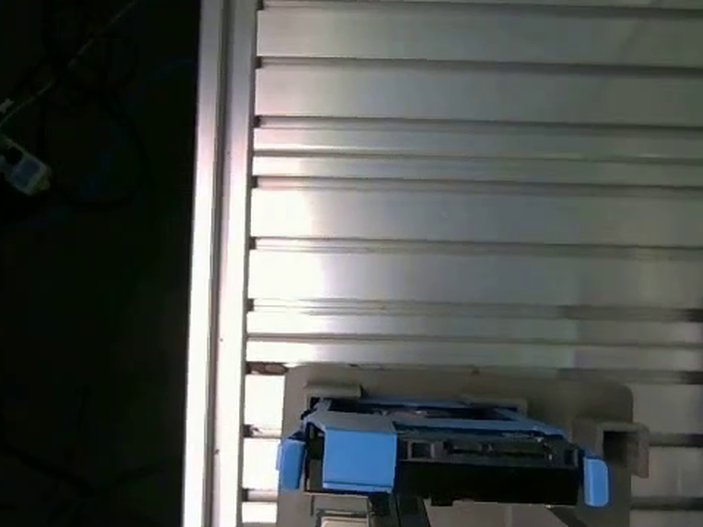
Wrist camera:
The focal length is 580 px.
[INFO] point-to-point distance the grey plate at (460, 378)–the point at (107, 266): 102.3 centimeters.
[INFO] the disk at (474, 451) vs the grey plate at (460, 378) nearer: The disk.
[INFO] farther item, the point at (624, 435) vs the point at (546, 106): The point at (546, 106).
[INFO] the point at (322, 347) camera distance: 36.6 centimeters.
